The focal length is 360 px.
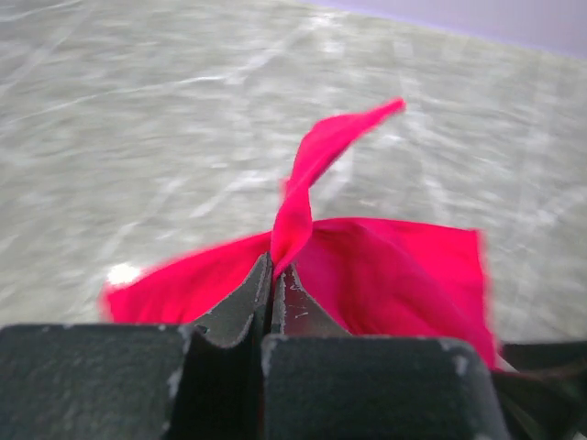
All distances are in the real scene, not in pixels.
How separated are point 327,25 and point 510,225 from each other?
360 mm

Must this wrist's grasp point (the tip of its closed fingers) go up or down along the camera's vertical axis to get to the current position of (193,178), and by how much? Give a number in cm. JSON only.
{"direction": "up", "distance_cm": 6.7}

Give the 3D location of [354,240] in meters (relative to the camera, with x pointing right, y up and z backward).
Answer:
(0.059, -0.017, -0.343)

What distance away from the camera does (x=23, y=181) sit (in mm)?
381

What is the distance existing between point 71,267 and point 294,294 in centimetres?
34.4

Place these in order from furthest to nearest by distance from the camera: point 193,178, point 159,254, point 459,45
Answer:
point 459,45 → point 193,178 → point 159,254

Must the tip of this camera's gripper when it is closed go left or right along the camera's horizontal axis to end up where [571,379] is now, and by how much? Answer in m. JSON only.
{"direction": "right", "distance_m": 0.159}

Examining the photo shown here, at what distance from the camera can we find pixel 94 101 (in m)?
0.42

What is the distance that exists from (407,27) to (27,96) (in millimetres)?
505

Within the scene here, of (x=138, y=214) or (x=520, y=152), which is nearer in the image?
(x=138, y=214)

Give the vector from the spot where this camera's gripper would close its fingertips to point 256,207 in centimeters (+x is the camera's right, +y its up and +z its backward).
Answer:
(-3.4, 3.4, -25.5)

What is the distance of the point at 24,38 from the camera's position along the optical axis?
433mm

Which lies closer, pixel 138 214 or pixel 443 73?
pixel 138 214

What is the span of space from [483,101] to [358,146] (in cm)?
20.2

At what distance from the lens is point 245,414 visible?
68mm

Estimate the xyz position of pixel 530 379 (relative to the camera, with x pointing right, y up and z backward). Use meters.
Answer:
(0.146, -0.097, -0.217)

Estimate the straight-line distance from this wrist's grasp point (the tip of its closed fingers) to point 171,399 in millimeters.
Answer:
115

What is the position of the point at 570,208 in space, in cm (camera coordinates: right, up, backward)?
(35.7, 1.8, -45.6)

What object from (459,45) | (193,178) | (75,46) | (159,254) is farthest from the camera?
(459,45)

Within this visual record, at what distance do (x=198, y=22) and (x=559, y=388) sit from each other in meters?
0.53

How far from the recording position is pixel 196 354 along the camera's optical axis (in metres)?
0.04

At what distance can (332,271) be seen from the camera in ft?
1.11

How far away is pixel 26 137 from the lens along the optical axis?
0.40 metres

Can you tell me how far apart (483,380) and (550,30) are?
0.65m

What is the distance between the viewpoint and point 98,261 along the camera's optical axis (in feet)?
1.20

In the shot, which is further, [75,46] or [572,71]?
[572,71]

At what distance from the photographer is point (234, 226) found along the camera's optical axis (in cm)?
39.4
